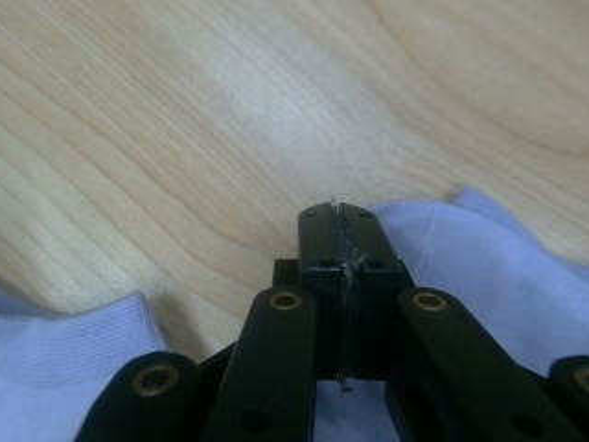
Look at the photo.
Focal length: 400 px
Looking through the camera, the point at [389, 380] is about 0.082 m away.
Between the point at [531, 240] and the point at [265, 24], the greater distance from the camera belongs to the point at [265, 24].
In the real scene, the point at [389, 380] and the point at [558, 135] are separated by 0.102 m, point to point.
The Euclidean distance from the point at [531, 240] to the point at [267, 264] measures 0.078 m.
The Euclidean distance from the point at [575, 336] to the point at [265, 24] measures 0.130 m.
